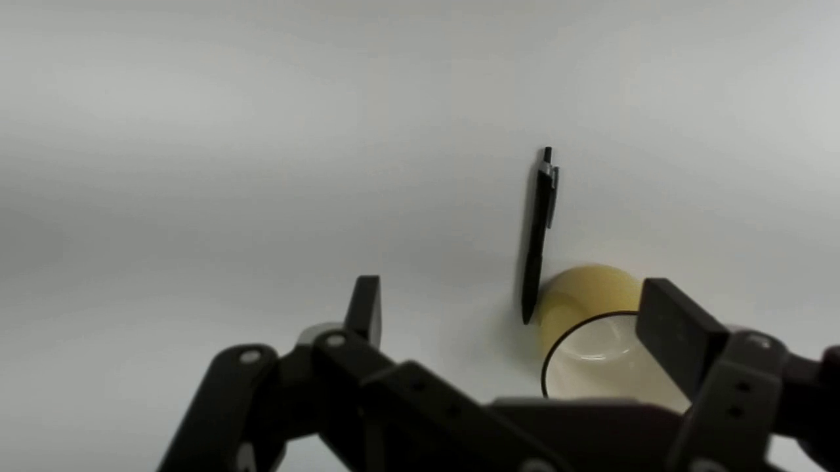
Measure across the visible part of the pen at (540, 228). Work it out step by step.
Physical size ≈ 13.9 cm
Edges: (528, 322), (551, 149)
Apparent size = sqrt((551 - 528)^2 + (322 - 149)^2) = 175 px
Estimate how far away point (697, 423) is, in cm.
7.9
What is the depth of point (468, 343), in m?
0.408
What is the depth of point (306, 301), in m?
0.409
